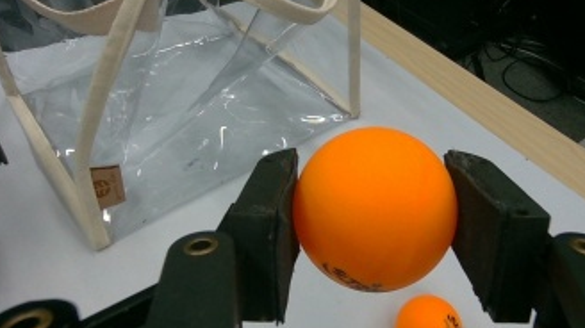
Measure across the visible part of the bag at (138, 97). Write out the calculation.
True size ≈ 32.3 cm
Edge pixels: (8, 97), (357, 97)
Size in pixels = 357 - 8 = 349 px
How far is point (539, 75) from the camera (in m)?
1.66
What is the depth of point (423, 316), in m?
0.22
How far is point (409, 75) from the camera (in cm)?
45.0
